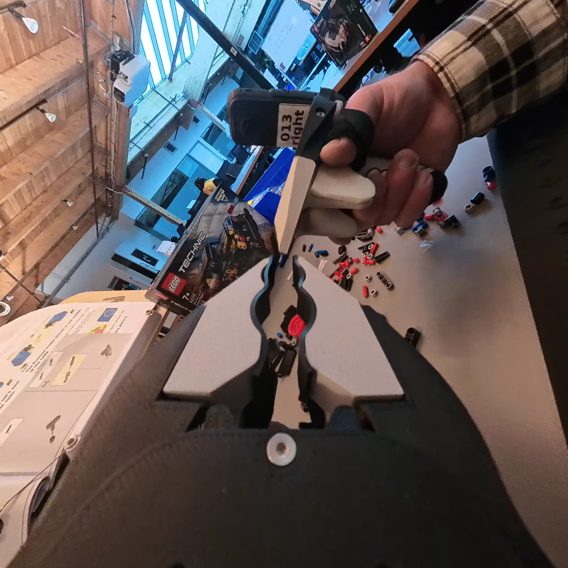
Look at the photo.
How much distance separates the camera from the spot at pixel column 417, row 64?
18.0 centimetres
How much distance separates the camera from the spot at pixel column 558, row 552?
10.4 centimetres
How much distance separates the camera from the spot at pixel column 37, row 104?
333.6 centimetres
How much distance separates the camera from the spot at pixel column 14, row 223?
429.8 centimetres
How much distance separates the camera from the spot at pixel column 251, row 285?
10.6 centimetres
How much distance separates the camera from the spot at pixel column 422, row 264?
23.5 centimetres
